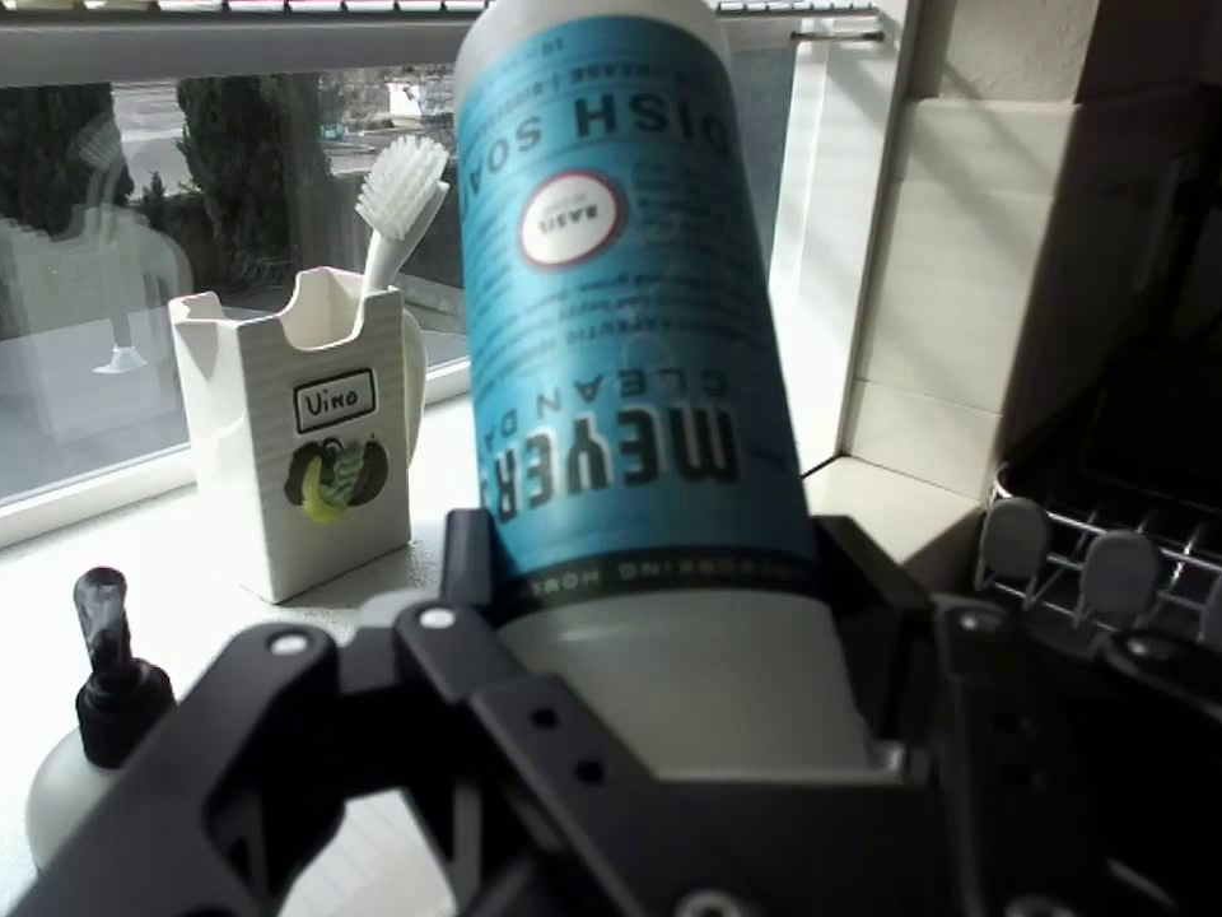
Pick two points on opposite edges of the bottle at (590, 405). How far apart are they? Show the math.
Real size ≈ 5.2 cm
Edges: (476, 429), (779, 366)
Size in pixels = √((779 - 476)² + (429 - 366)²) = 309 px
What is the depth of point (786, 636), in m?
0.131
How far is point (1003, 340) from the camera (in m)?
0.655
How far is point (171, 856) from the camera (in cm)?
8.3
